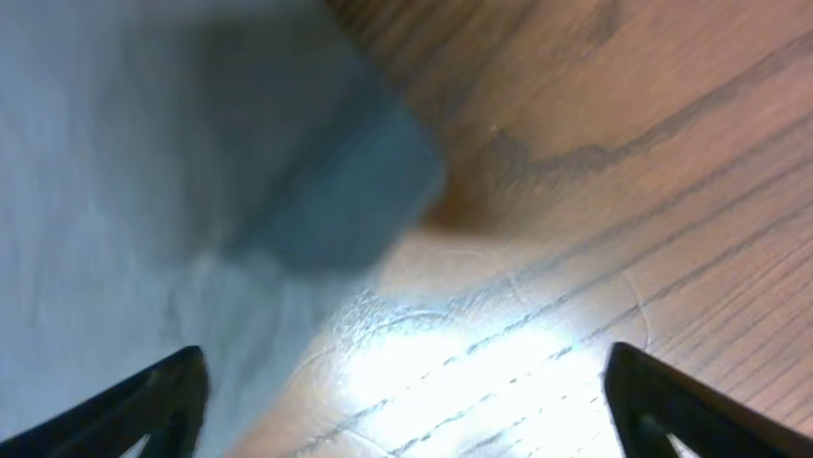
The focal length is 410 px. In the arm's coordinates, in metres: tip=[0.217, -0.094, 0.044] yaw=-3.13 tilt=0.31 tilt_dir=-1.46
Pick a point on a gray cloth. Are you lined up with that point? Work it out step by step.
Gray cloth: pixel (221, 167)
Going straight down, the gripper lands at: (408, 303)
Error right in the picture ≈ -0.067 m
Error up in the picture ≈ 0.050 m
Picture right, in the arm's axes = (cos(yaw), sin(yaw)) = (cos(-3.13), sin(-3.13)) = (-1.000, -0.012)
Picture up, in the arm's axes = (-sin(yaw), cos(yaw)) = (0.012, -1.000)
Move = error right * picture right + error up * picture up = -0.067 * (-1.000, -0.012) + 0.050 * (0.012, -1.000) = (0.068, -0.049) m
Goal = tip + move = (0.217, -0.094) + (0.068, -0.049) = (0.285, -0.143) m
Distance to move = sqrt(0.068^2 + (-0.049)^2) = 0.084 m
Lined up (within 0.02 m)? 0.084 >= 0.02, so no
